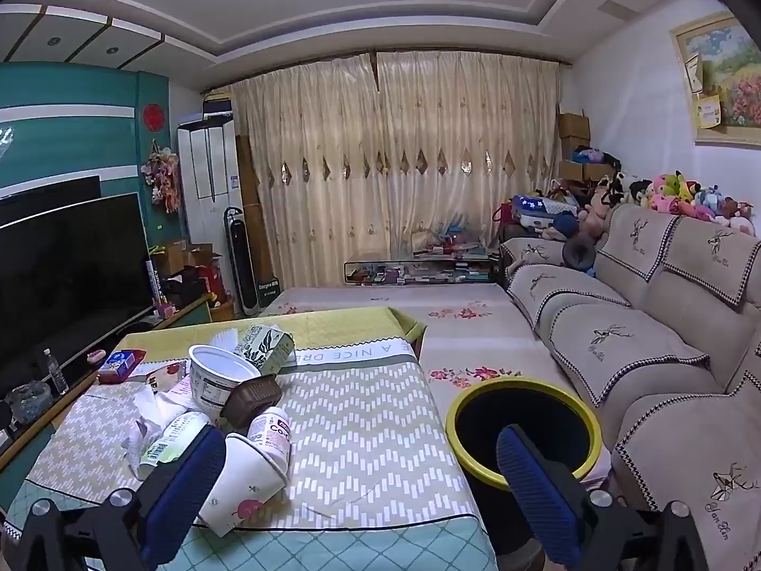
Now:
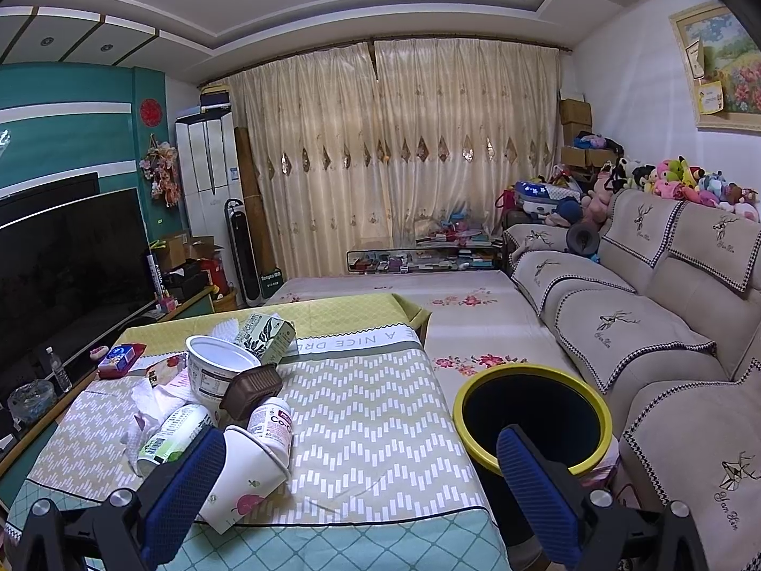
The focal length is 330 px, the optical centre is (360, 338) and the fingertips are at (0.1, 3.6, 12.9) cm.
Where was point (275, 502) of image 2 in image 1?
[273, 507]
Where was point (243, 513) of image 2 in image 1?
[243, 517]
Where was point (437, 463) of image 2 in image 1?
[430, 473]
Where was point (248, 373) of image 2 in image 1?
[248, 383]
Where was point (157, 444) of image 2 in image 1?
[159, 450]
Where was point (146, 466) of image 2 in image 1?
[147, 470]
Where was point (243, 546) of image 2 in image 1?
[243, 549]
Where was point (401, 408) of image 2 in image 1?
[396, 419]
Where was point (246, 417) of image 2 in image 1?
[246, 425]
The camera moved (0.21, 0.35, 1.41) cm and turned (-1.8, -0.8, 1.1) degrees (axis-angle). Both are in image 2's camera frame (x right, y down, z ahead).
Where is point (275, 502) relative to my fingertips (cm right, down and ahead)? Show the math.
In image 1: (273, 507)
Lens distortion: too large to triangulate
Estimated depth ≈ 26.7 cm
Right of the camera ≈ -7.8 cm
Down from the camera ≈ 14.9 cm
Offset = (right, down, depth) - fingertips = (-7.8, 14.9, 26.7) - (0.1, 3.6, 12.9) = (-7.9, 11.3, 13.8) cm
Between the fingers? no
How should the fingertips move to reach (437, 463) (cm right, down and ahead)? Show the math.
In image 1: (430, 473)
Lens distortion: small
Without the rotation = (430, 473) rotated by (1.8, 0.8, -1.1) degrees = (436, 460)
Disparity in y = 460 - 463 = -3 px, too small to triangulate
Estimated depth ≈ 29.3 cm
Right of the camera ≈ 7.4 cm
Down from the camera ≈ 11.9 cm
Offset = (right, down, depth) - fingertips = (7.4, 11.9, 29.3) - (0.1, 3.6, 12.9) = (7.3, 8.3, 16.4) cm
Between the fingers? no
